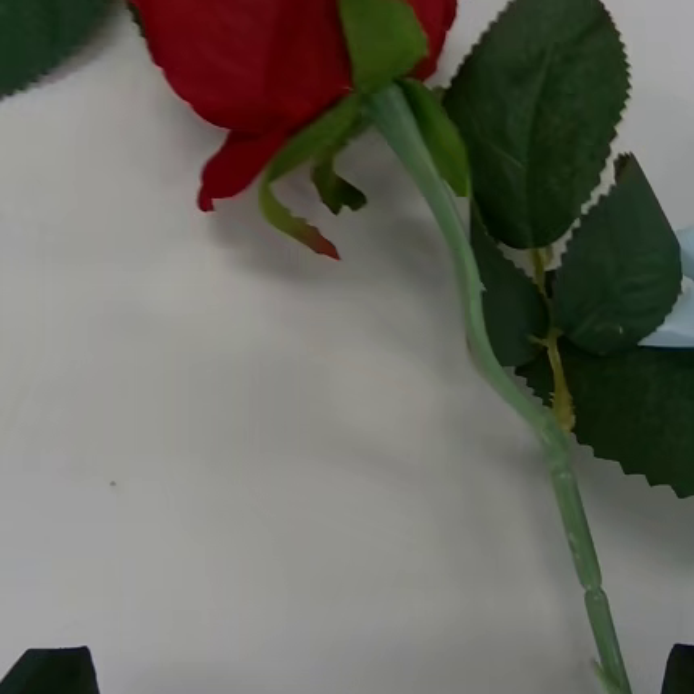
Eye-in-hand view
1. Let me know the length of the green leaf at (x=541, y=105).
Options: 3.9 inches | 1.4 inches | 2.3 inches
2.3 inches
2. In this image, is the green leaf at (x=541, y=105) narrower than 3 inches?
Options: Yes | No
Yes
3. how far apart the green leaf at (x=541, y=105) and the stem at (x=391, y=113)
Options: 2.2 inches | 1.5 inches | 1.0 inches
1.5 inches
